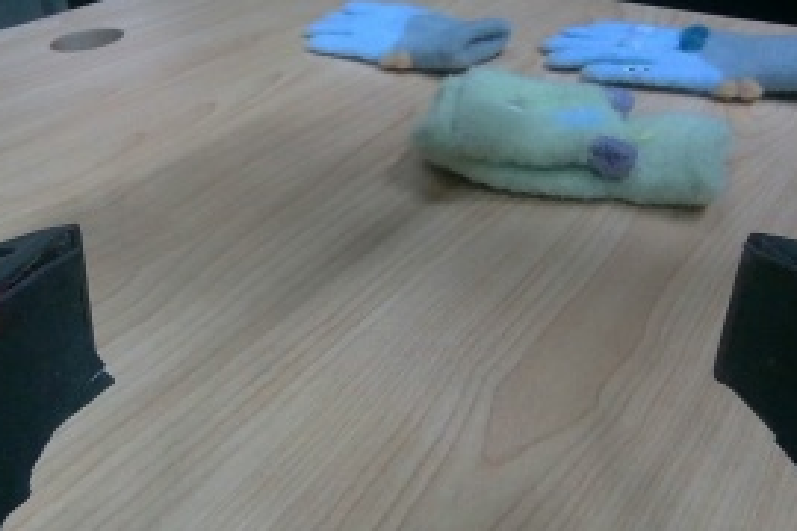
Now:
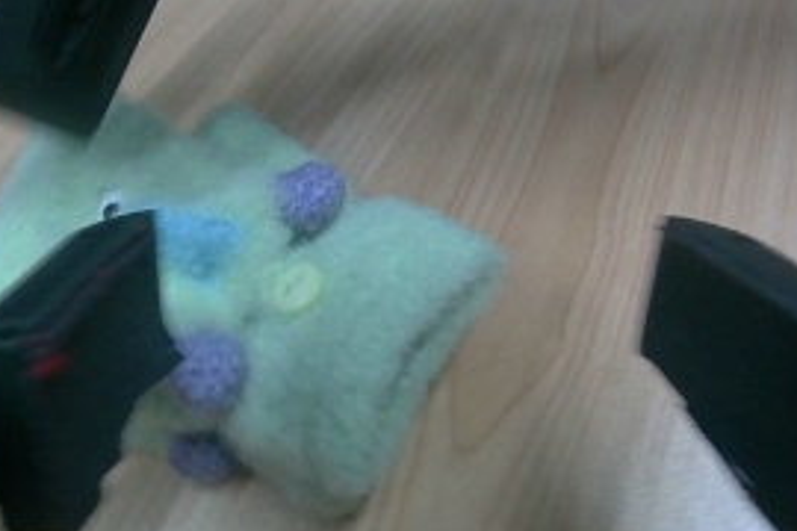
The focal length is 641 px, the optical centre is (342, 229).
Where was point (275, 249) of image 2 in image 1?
moved
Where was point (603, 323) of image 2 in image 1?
[637, 396]
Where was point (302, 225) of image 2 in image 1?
moved
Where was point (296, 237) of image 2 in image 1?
moved
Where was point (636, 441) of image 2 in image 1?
[648, 490]
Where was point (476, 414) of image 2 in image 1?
[508, 436]
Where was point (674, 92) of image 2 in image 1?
[737, 244]
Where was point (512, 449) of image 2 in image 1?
[534, 470]
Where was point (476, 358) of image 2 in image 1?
[518, 395]
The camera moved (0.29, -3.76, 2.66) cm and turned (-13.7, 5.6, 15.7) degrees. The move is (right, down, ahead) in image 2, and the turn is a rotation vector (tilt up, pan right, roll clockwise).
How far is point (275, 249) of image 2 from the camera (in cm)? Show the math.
In image 1: it moved, so can't triangulate
Depth by eye ≈ 14.4 cm
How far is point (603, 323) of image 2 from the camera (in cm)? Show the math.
In image 1: (637, 396)
Lens distortion: small
With the camera's turn undone = (637, 396) rotated by (13.7, -5.6, -15.7) degrees = (572, 165)
Shift in y = 165 − 323 = -158 px
Pixels from centre = 165 − 229 = -64 px
Depth = (focal length × move down − pixels from centre × move ahead) / shift = (641 × (-3.76) − (-64) × 2.66) / (-158) = (-2410.16 − (-170.24)) / (-158) = -2239.92 / (-158) = 14.2 cm
